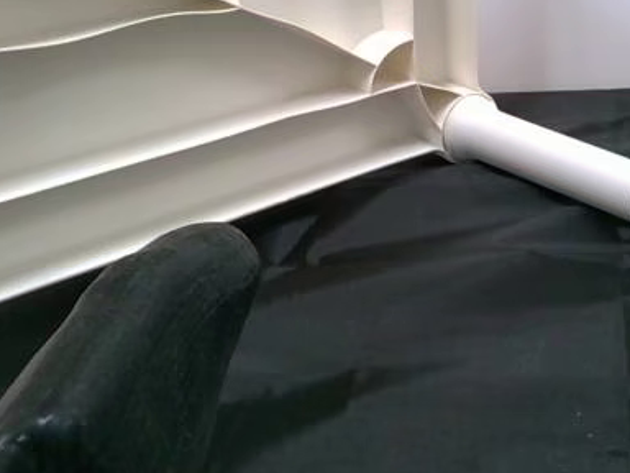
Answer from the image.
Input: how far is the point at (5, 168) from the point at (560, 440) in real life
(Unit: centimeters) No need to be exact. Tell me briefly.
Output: The point at (5, 168) lies at a distance from the point at (560, 440) of about 29 centimeters.
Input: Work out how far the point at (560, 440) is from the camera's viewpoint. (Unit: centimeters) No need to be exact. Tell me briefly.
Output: Measured from the camera, the point at (560, 440) is 25 centimeters away.
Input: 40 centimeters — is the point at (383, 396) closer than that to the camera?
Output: yes
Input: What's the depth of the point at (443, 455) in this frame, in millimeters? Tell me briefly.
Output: The z-distance from the camera to the point at (443, 455) is 254 millimeters.
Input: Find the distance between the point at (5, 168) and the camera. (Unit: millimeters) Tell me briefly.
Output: Looking through the camera, the point at (5, 168) is about 350 millimeters away.
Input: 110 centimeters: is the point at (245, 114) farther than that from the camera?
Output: no
